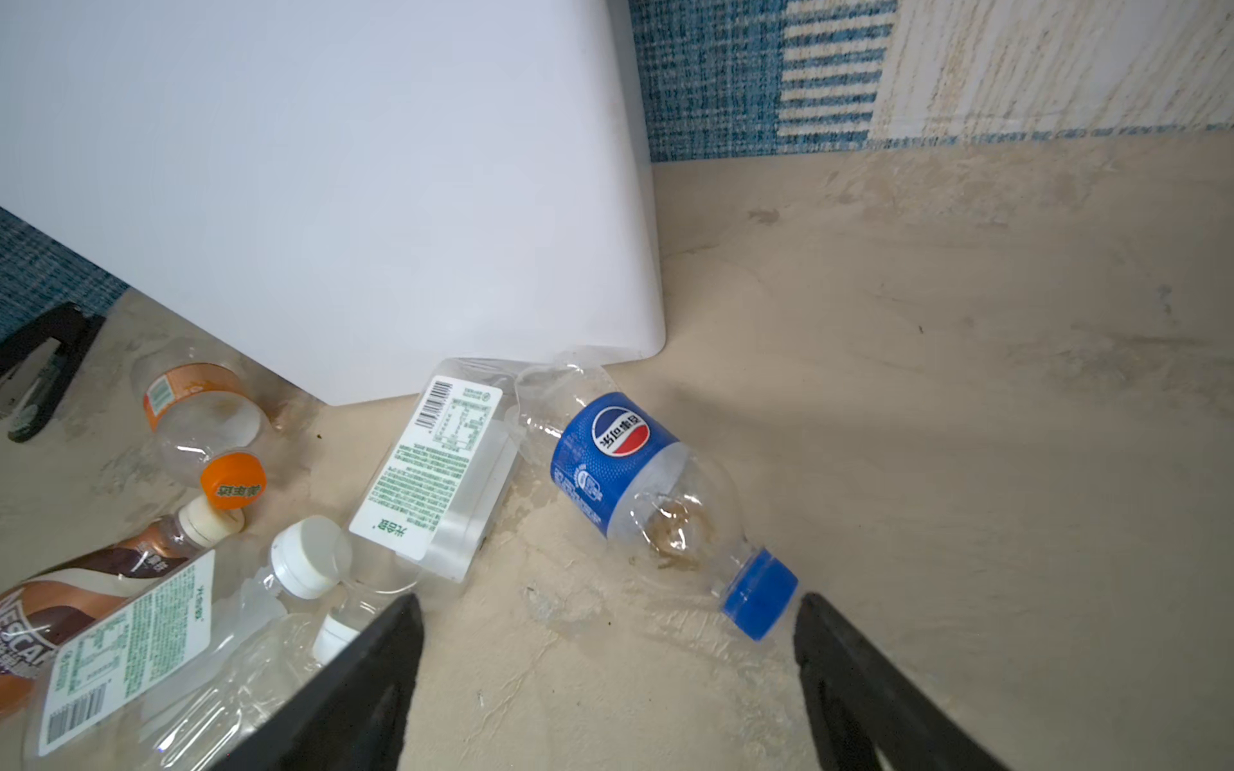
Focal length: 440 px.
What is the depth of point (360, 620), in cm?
23.1
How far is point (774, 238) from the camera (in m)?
0.311
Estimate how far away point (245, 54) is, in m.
0.143
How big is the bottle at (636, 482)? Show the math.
Real span ~ 16.3 cm
Edge pixels: (516, 383), (786, 607)
Span in pixels = sqrt((786 - 516)**2 + (607 - 383)**2) = 351 px
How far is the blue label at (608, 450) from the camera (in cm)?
19.9
